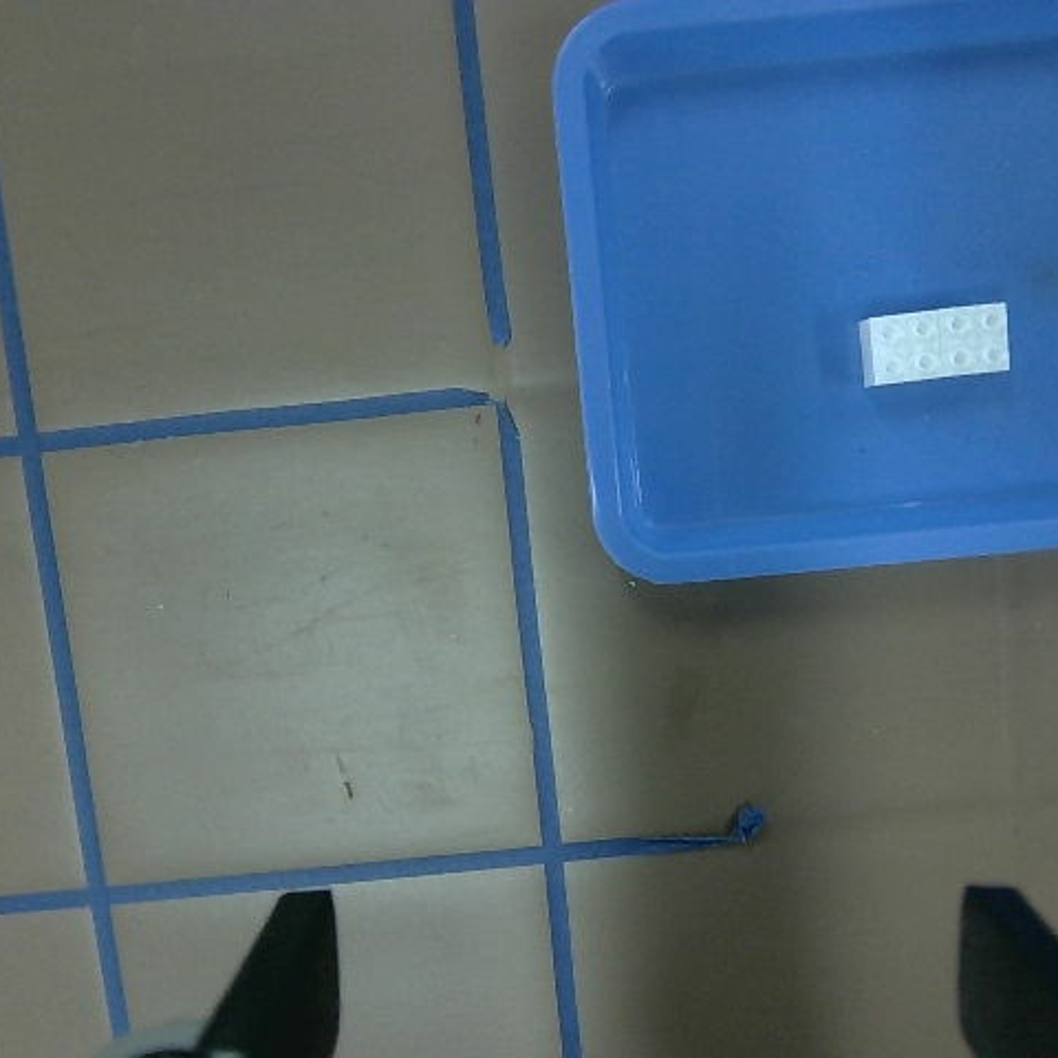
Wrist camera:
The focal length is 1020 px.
The white block appears at a camera distance of 486 millimeters.
The blue plastic tray appears at a camera distance of 496 millimeters.
The longest side of the white block is approximately 67 millimeters.
Edge to edge, the white block spans 31 millimeters.
